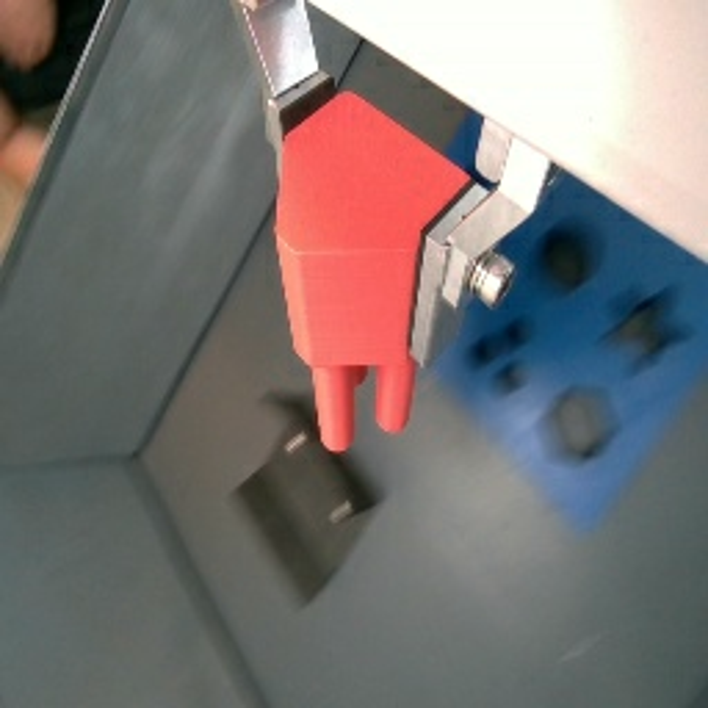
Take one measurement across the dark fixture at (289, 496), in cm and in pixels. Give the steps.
Physical size ≈ 11.5 cm
Edges: (253, 524), (342, 457)
Size in pixels = √((342 - 253)² + (524 - 457)²) = 111 px
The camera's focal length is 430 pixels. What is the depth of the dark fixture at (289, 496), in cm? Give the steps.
Depth = focal length · physical size / size in pixels = 430 · 11.5 / 111 = 44.5 cm
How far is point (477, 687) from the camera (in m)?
0.380
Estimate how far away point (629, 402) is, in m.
0.307
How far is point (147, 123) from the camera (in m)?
0.467
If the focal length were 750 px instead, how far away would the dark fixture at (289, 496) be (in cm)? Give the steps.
Depth = focal length · physical size / size in pixels = 750 · 11.5 / 111 = 77.7 cm
